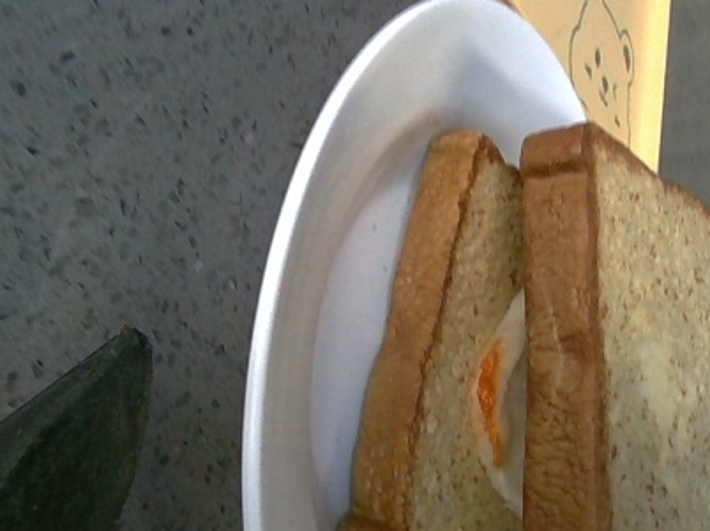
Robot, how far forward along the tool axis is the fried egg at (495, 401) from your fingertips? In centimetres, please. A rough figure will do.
Approx. 6 centimetres
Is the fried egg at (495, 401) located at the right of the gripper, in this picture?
Yes
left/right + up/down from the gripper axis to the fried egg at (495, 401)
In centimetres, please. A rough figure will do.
Right 3 centimetres, then down 7 centimetres
